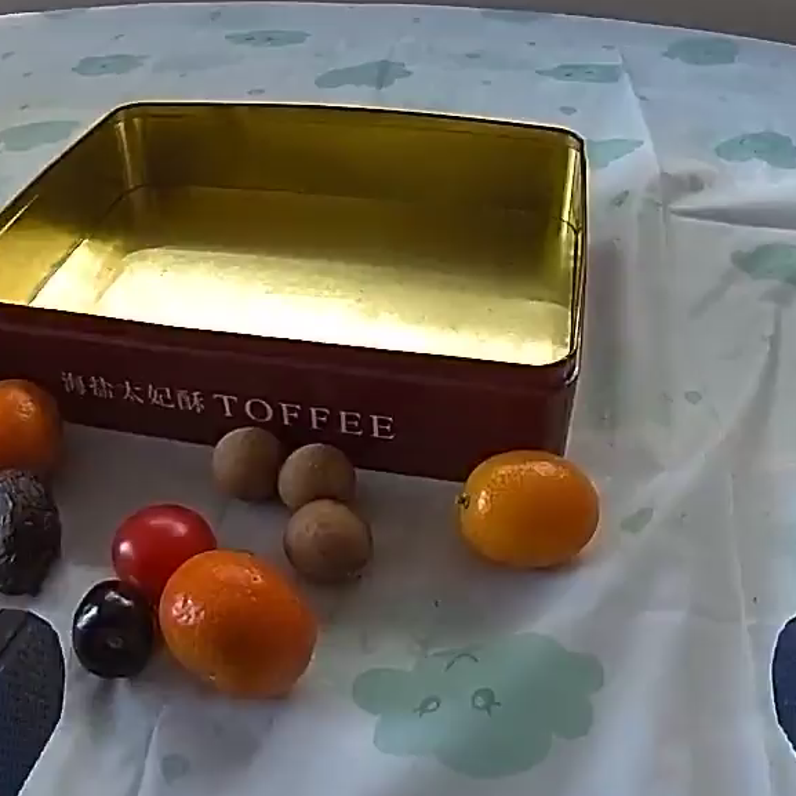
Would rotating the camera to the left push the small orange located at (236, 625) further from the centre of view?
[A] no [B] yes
A
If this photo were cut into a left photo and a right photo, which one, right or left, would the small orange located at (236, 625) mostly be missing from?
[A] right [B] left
A
